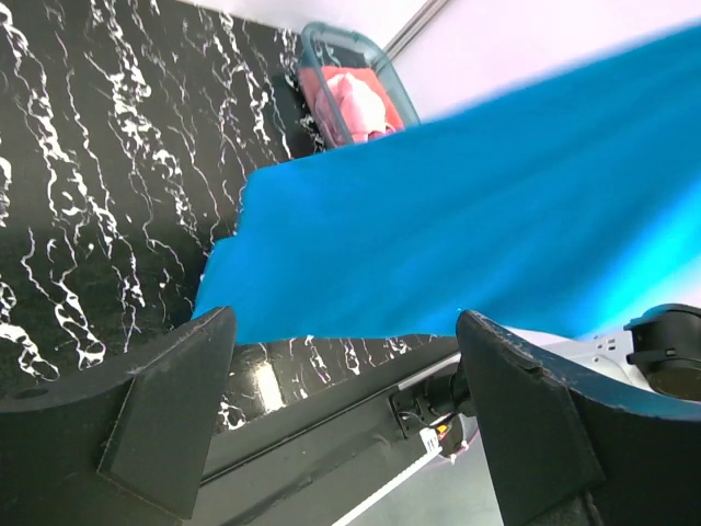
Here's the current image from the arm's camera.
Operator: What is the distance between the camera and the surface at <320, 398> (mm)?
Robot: 617
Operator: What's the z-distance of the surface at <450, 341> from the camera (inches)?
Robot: 33.4
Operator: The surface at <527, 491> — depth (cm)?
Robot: 9.6
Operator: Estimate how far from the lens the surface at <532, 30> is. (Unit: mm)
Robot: 831
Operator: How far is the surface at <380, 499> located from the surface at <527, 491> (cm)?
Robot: 58.6
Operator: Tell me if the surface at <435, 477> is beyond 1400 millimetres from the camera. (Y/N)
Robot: N
